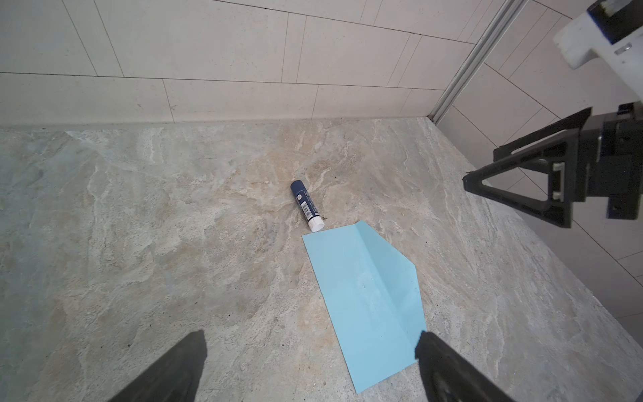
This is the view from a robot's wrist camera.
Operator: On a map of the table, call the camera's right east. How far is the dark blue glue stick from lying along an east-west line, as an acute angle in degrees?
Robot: 61°
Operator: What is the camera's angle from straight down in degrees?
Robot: 42°
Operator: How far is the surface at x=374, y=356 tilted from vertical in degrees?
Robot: 90°
